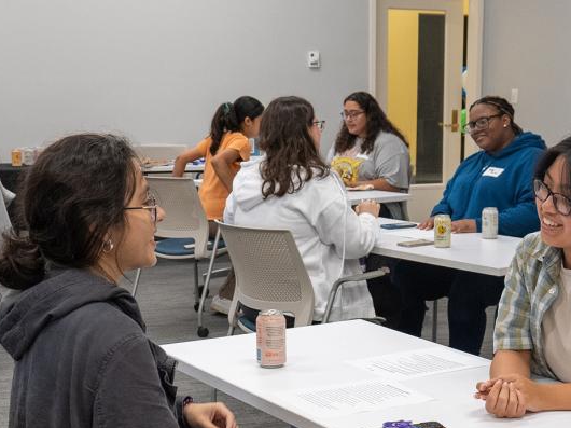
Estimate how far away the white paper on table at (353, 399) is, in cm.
188.2
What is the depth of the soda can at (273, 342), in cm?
207.8
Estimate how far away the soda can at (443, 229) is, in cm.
375.6
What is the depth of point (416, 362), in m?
2.137
